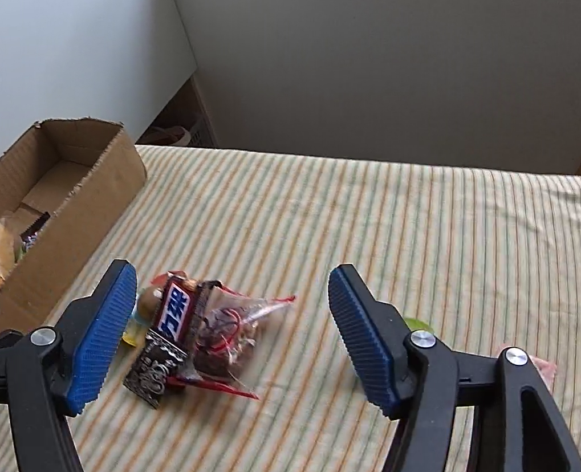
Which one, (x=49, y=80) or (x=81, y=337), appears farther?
(x=49, y=80)

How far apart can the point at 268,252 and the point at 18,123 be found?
14.94 inches

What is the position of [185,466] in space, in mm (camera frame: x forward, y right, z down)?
(168, -53, 139)

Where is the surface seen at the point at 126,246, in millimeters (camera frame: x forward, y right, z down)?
(272, -136, 12)

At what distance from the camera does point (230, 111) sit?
0.794 m

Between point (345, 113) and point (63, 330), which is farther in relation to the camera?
point (345, 113)

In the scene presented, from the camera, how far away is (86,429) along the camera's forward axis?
17.9 centimetres

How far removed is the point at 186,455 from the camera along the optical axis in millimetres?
172

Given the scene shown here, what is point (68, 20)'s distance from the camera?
364 mm

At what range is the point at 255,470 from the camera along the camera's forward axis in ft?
0.545

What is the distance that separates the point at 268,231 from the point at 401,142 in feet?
1.901

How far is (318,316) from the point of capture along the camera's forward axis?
0.727ft

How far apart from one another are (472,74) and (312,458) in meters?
0.668

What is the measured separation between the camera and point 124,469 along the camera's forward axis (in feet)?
0.538

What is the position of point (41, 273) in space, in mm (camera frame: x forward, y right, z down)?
(216, -183, 36)

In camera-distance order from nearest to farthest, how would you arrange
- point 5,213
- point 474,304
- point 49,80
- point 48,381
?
point 48,381 < point 474,304 < point 5,213 < point 49,80

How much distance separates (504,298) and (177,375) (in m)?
0.212

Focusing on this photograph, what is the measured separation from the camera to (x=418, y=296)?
0.717 ft

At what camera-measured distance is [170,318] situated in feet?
0.678

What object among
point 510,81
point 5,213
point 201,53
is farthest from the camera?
point 201,53

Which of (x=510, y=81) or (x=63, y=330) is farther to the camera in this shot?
(x=510, y=81)

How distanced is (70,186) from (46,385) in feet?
1.105

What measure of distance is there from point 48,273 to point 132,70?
457 mm
